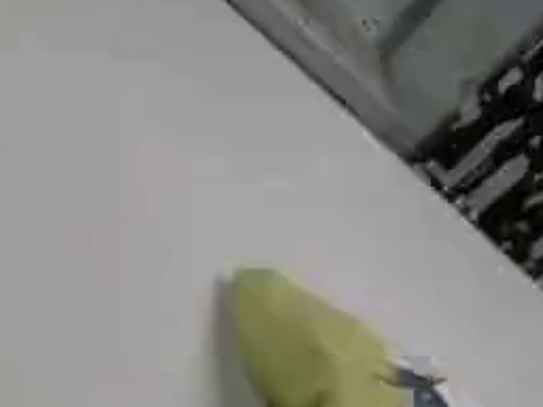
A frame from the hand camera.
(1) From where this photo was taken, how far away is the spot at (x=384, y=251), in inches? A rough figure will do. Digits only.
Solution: 17
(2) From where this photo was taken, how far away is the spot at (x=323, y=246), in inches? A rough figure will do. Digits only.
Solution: 14
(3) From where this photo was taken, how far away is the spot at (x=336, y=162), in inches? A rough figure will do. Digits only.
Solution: 19
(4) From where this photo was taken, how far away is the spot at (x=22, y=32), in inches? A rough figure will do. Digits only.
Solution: 12
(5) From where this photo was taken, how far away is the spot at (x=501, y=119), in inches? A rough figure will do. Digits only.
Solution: 50
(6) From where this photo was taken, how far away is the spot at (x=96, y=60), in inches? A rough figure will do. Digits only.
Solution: 13
